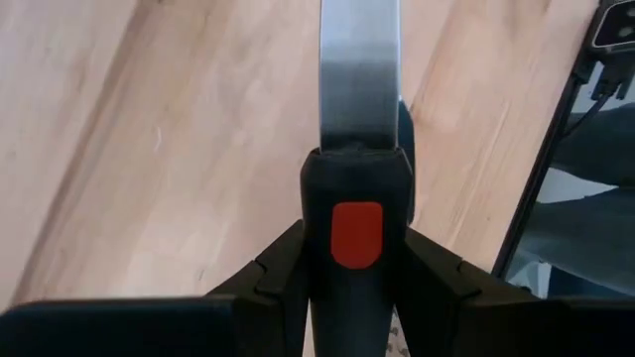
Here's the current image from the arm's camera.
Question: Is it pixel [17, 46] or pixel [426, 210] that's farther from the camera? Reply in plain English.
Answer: Pixel [426, 210], by depth.

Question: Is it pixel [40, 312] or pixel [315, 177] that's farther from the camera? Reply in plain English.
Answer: Pixel [315, 177], by depth.

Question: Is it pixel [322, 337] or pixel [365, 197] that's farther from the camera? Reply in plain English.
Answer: Pixel [322, 337], by depth.

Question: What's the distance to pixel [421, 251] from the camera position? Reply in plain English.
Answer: Maybe 7.9 cm.

